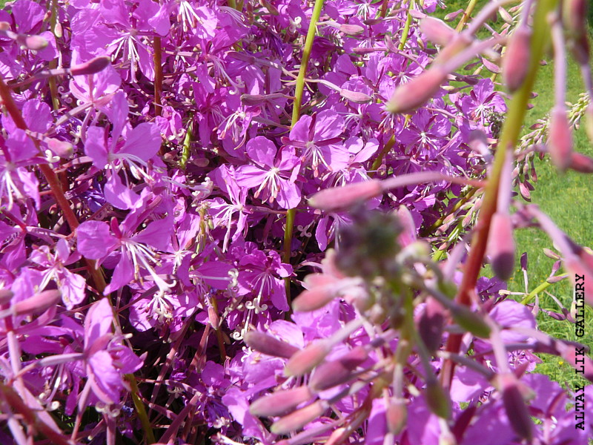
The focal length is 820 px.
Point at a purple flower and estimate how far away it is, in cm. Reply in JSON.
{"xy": [270, 173], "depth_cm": 25.7}
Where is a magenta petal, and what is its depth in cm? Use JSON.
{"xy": [95, 239], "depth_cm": 21.1}
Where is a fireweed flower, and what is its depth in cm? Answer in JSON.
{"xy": [127, 246], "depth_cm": 22.3}
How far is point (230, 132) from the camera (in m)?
0.264
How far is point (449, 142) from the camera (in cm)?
29.4
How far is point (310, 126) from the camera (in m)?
0.254
